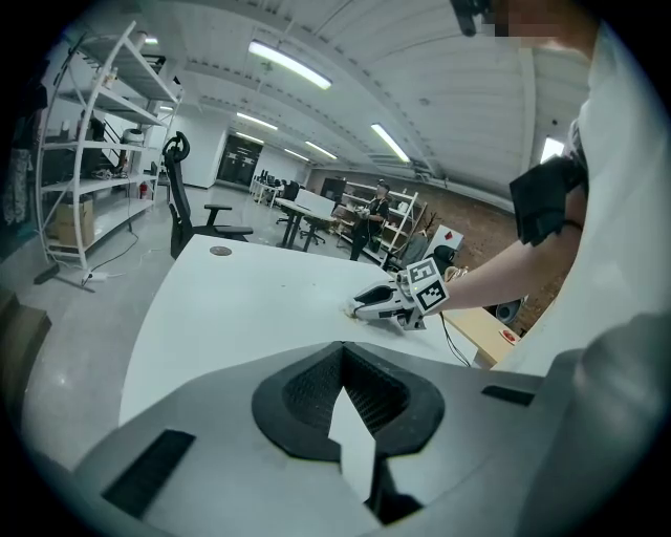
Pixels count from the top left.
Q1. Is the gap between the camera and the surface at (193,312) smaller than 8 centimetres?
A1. No.

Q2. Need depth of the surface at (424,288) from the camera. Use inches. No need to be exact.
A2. ~11 inches.

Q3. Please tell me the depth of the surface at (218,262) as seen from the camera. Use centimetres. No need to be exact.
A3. ~32 centimetres.

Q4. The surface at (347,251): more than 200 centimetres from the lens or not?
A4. Yes.

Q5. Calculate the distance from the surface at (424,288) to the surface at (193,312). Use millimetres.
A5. ~383 millimetres.

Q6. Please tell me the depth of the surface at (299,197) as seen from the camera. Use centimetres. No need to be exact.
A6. ~225 centimetres.

